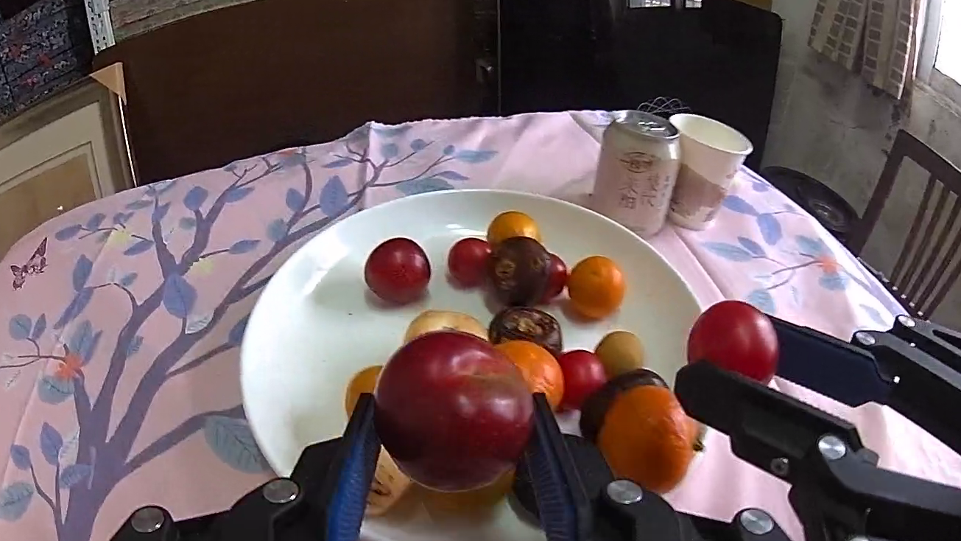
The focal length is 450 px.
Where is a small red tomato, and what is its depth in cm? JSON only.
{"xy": [398, 270], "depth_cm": 26.0}
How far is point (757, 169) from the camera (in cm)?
122.3
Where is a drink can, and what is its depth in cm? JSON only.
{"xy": [639, 143], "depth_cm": 29.3}
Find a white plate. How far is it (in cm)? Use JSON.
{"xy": [316, 326], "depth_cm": 26.0}
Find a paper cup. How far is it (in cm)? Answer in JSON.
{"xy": [716, 149], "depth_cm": 28.8}
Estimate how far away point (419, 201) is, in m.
0.319
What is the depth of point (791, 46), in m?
0.984
